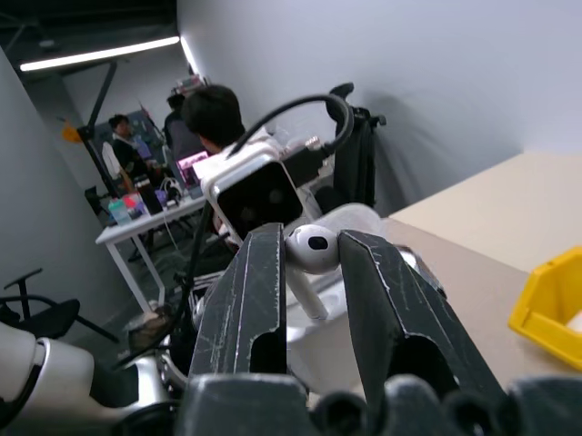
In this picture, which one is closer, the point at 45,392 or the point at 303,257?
the point at 303,257

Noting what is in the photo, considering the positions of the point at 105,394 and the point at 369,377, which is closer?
the point at 369,377

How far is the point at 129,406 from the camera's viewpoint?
0.286 metres

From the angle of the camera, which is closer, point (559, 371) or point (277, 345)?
point (277, 345)

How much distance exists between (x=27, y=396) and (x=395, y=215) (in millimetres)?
663

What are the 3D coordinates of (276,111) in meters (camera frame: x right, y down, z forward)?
(-0.006, -0.077, 0.259)

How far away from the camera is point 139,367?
0.312 meters

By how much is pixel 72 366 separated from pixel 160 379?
78 mm

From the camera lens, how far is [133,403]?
0.289 metres

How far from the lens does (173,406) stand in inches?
11.83

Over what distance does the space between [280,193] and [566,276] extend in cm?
30.0

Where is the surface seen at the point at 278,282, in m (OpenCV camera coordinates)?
(-0.001, 0.012, 0.068)

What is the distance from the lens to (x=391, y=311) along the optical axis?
0.064m

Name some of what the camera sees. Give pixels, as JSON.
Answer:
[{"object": "desk", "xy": [128, 230]}]

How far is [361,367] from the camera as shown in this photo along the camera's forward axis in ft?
0.259

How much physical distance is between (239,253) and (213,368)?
26 mm

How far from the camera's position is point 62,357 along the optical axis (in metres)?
0.250

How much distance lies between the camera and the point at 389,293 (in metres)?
0.067
